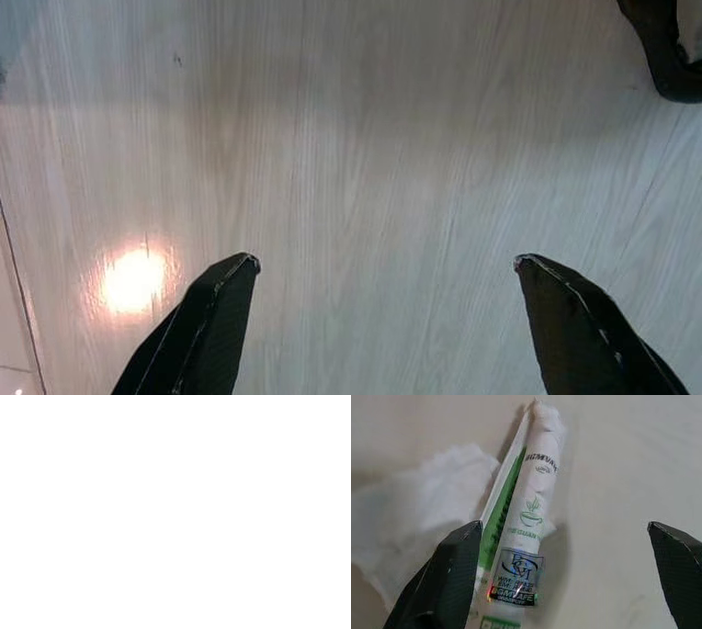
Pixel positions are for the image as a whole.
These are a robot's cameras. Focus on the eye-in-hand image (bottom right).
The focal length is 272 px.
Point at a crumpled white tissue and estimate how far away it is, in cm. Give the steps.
Position in the image: (403, 518)
Edge pixels: (353, 565), (469, 445)
Apparent size = √((469 − 353)² + (565 − 445)²) = 167 px
Real size ≈ 7.2 cm
Distance = focal length × real size ÷ apparent size = 272 × 7.2 ÷ 167 = 11.7 cm
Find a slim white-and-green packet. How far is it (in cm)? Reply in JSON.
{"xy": [530, 512], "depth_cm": 13.0}
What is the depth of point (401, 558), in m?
0.107
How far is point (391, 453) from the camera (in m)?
0.119
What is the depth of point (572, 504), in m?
0.158
